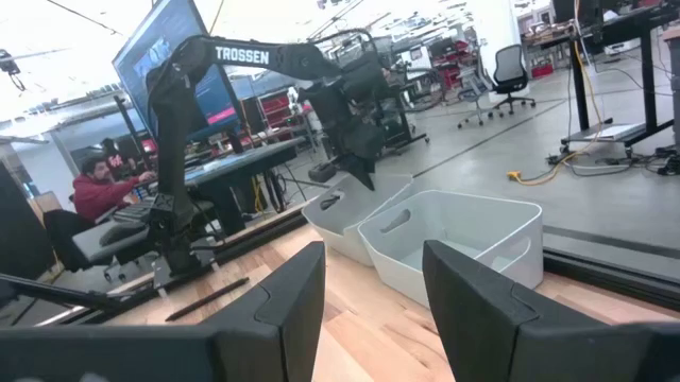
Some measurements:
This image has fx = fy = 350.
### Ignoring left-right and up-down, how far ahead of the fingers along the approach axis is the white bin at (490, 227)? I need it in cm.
29.1 cm.

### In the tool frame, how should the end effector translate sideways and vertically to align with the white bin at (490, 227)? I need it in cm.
Right 17.5 cm and down 13.6 cm.

